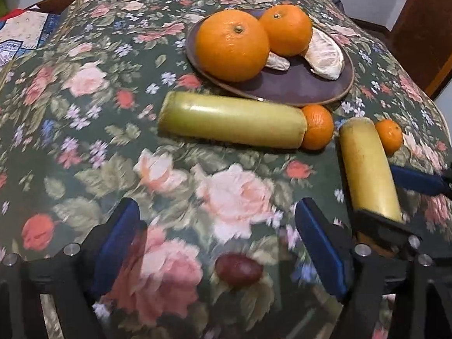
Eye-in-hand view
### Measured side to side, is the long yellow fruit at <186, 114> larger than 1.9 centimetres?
Yes.

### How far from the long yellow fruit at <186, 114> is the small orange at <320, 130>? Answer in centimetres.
About 10.3 centimetres.

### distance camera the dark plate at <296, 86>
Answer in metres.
About 0.233 metres.

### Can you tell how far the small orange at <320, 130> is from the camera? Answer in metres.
About 0.175 metres.

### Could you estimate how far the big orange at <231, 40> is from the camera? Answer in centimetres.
About 18.3 centimetres.

